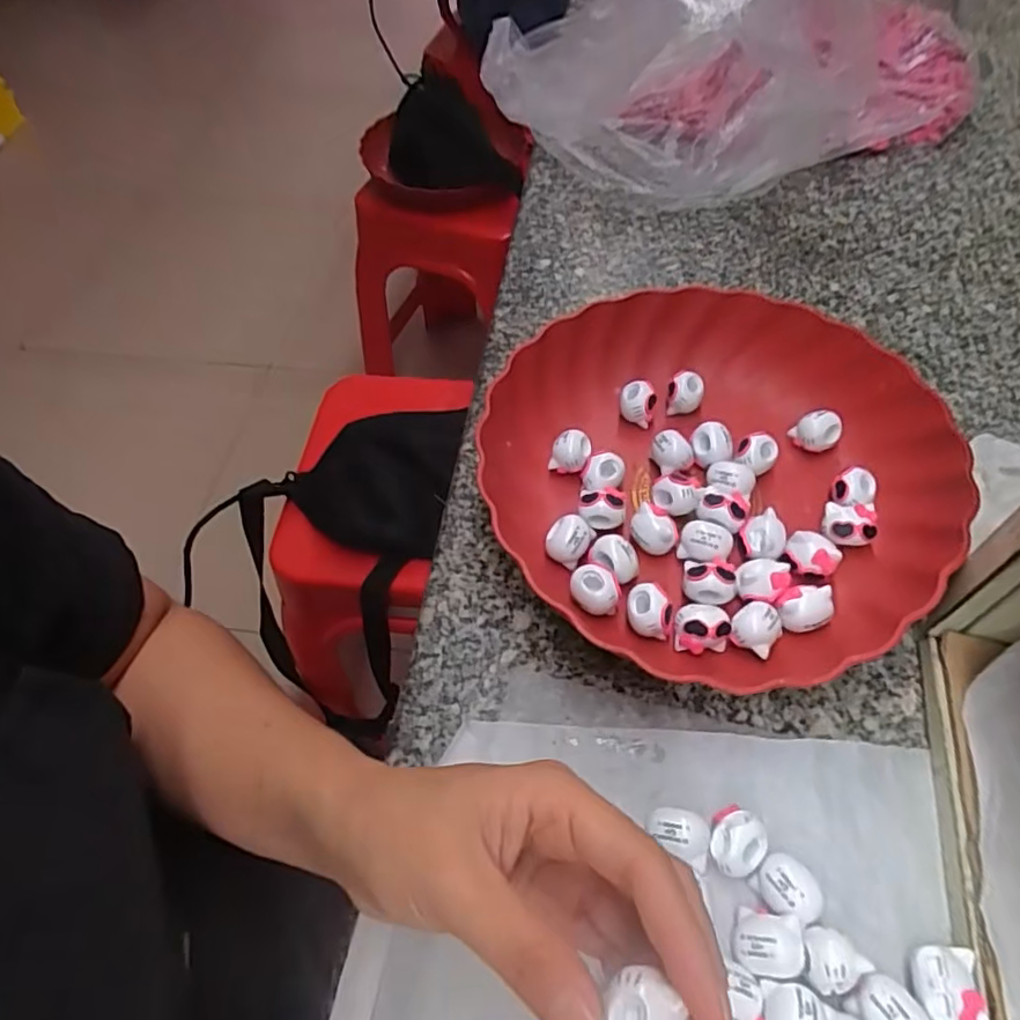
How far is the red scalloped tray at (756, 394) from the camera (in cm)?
37.9
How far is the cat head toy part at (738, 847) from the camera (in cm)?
28.1
